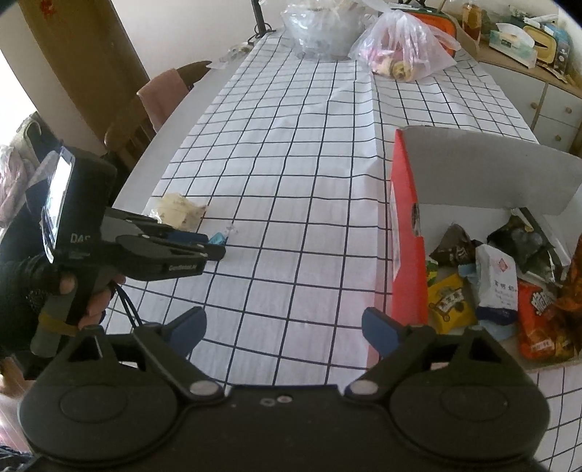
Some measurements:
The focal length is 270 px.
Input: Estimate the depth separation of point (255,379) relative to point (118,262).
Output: 6.1 centimetres
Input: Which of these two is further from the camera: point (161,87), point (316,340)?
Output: point (161,87)
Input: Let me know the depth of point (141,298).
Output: 30.3 centimetres
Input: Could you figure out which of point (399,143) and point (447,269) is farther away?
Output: point (447,269)
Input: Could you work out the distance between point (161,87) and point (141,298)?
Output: 69.6 centimetres
